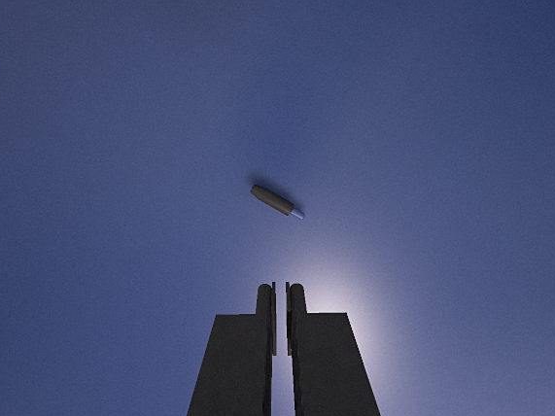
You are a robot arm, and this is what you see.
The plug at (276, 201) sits 21.2 centimetres from the camera.
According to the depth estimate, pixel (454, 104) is 20.3 centimetres from the camera.
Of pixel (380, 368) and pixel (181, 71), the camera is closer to pixel (181, 71).
